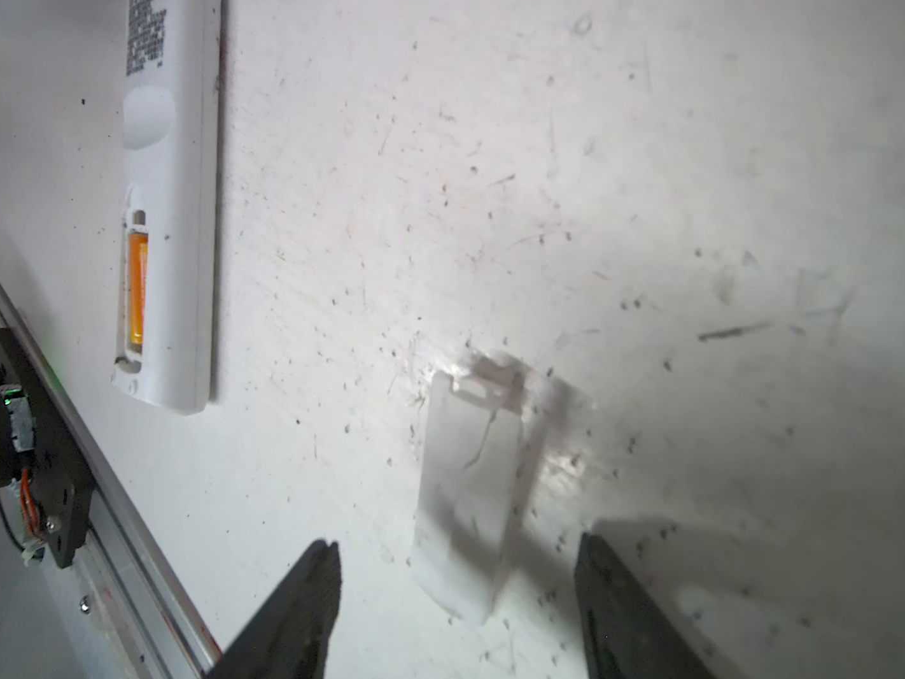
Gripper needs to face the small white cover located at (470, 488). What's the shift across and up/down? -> 4 mm right and 1 mm up
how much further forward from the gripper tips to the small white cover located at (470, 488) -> about 17 mm
